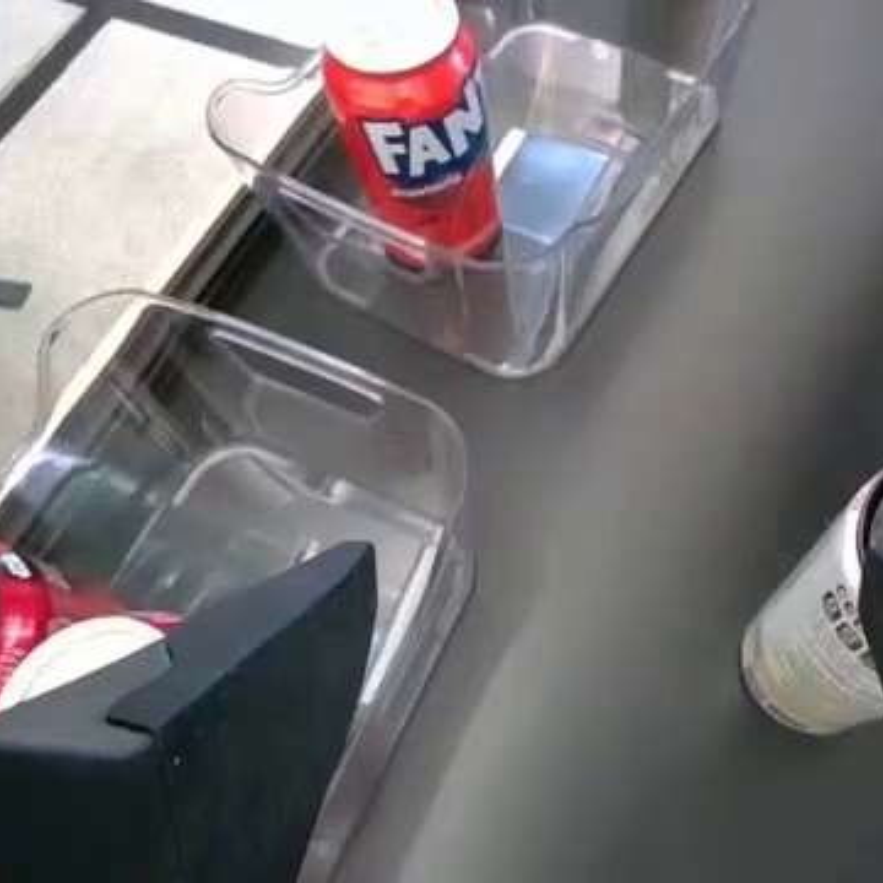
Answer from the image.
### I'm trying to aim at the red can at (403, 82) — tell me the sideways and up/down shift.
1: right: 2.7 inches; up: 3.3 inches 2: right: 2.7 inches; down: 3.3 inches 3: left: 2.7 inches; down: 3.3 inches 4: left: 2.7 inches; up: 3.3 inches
4: left: 2.7 inches; up: 3.3 inches

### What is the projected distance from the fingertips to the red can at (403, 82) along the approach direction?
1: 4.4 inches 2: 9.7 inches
2: 9.7 inches

